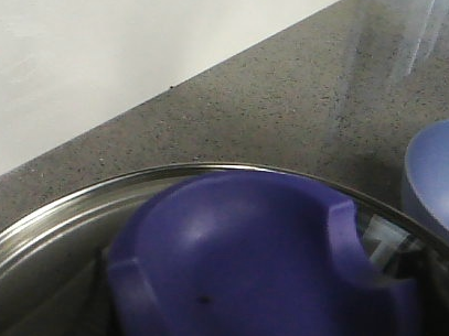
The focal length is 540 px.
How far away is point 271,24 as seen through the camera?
1.965ft

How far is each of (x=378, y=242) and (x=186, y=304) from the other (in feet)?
0.33

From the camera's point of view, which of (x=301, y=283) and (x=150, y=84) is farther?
(x=150, y=84)

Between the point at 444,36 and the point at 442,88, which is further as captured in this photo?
the point at 444,36

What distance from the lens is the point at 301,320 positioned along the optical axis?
0.358 feet

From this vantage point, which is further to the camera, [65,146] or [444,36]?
[444,36]

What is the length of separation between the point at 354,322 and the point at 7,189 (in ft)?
1.13

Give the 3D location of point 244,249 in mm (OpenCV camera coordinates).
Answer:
(4, 18, 120)

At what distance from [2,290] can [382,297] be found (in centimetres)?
11.6

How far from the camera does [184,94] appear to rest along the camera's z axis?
1.663ft

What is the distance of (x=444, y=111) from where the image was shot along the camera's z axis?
0.52m

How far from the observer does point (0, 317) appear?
16.8 centimetres

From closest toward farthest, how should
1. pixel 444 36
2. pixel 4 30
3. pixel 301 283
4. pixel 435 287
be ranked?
pixel 435 287 → pixel 301 283 → pixel 4 30 → pixel 444 36

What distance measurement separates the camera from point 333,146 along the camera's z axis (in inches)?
18.45

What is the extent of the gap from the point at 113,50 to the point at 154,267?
13.63 inches

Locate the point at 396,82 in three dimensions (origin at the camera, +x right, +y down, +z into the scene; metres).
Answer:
(0.181, -0.090, 0.556)

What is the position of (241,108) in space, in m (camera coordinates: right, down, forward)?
(0.015, -0.055, 0.499)

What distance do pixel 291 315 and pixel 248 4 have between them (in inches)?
18.72

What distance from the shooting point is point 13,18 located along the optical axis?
1.146 ft

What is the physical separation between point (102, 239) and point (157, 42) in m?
0.31

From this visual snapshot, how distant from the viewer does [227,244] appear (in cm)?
12.1

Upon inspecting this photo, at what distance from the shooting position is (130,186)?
0.646ft

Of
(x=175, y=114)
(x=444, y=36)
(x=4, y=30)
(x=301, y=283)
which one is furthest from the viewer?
(x=444, y=36)
